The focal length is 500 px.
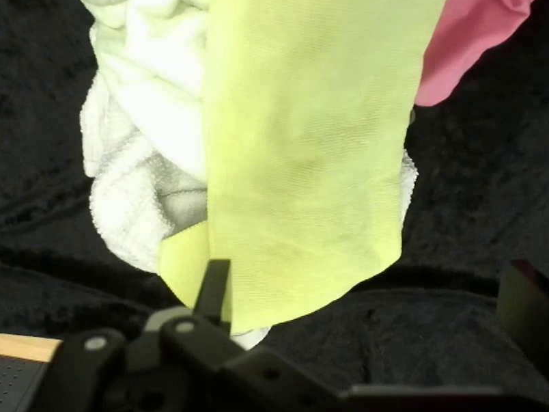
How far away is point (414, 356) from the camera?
0.49 meters

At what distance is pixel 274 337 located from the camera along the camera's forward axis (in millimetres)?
475

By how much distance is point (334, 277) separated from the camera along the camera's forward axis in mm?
367

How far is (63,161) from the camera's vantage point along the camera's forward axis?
0.40 metres

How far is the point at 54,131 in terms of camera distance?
39.2 centimetres

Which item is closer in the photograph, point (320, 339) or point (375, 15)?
point (375, 15)

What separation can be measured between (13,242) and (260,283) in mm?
223

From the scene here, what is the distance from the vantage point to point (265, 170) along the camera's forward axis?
325 mm

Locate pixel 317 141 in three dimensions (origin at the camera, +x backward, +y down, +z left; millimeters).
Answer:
(-320, -41, -28)

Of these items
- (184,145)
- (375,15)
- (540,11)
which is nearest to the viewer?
(375,15)

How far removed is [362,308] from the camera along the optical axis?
1.529ft

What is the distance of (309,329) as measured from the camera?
0.47m

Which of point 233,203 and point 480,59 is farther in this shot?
point 480,59

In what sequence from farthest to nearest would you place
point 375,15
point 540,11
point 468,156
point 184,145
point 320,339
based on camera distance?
point 320,339
point 468,156
point 540,11
point 184,145
point 375,15

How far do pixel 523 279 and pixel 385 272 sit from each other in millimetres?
312

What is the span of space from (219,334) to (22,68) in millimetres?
343

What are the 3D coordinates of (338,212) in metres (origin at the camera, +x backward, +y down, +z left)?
(-0.342, 0.004, -0.044)

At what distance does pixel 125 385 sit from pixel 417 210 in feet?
1.18

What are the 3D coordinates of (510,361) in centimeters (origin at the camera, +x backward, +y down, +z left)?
(-49.1, 15.2, -23.1)

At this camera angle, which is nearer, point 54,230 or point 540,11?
point 540,11

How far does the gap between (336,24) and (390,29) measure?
3.5 centimetres

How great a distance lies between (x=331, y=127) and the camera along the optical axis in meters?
0.32

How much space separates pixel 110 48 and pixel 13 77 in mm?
117
